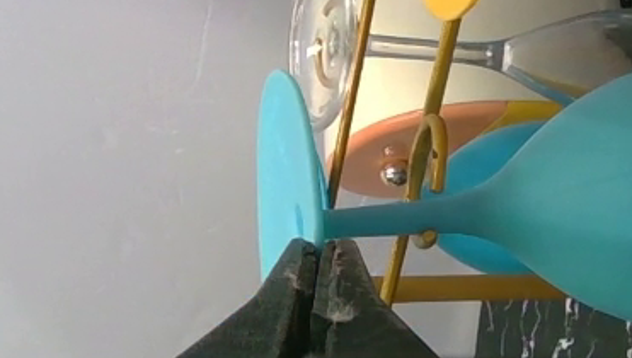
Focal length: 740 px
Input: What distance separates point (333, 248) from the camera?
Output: Approximately 5.3 inches
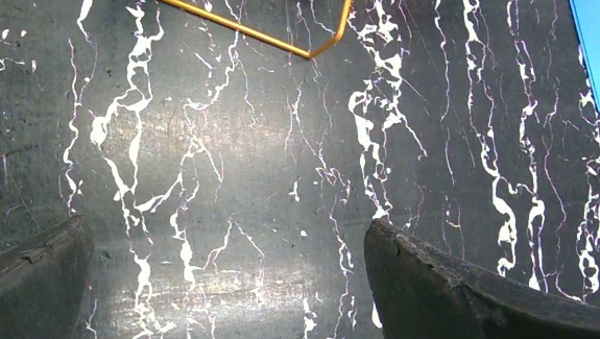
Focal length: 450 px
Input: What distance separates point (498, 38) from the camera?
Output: Approximately 18.9 inches
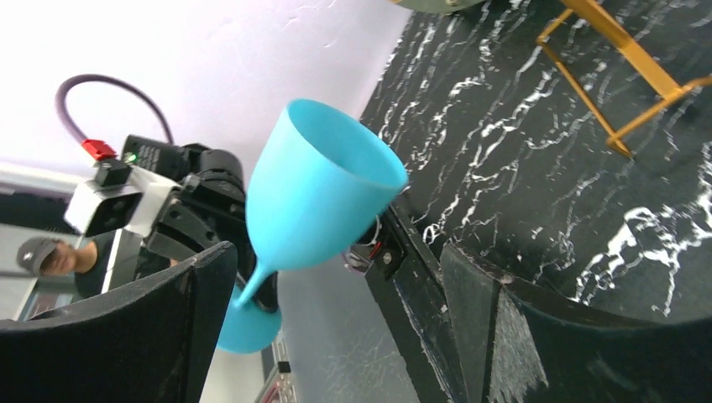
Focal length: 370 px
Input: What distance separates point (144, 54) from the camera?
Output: Approximately 25.8 inches
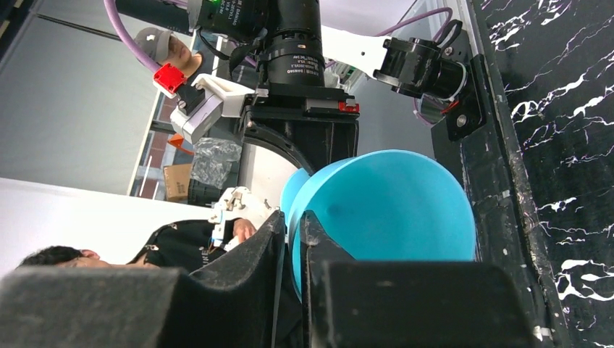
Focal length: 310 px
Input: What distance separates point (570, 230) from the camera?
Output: Approximately 13.1 inches
